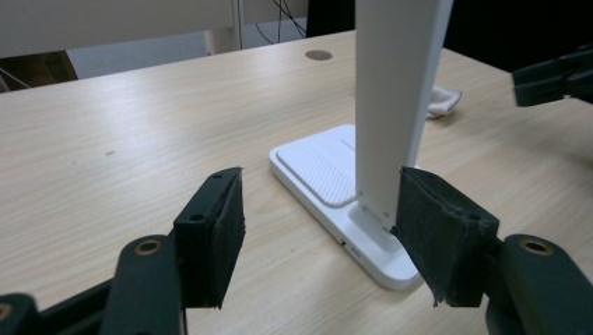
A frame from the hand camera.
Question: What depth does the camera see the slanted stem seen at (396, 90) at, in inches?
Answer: The depth is 5.2 inches.

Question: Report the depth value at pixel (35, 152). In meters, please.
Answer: Pixel (35, 152) sits about 0.311 meters away.

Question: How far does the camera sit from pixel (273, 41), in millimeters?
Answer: It's 2366 millimeters away.

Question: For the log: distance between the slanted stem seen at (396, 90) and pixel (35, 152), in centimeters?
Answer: 36.1 centimeters or so.

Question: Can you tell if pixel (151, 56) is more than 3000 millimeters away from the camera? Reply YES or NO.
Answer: NO.

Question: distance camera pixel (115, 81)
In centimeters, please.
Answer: The depth is 43.8 centimeters.

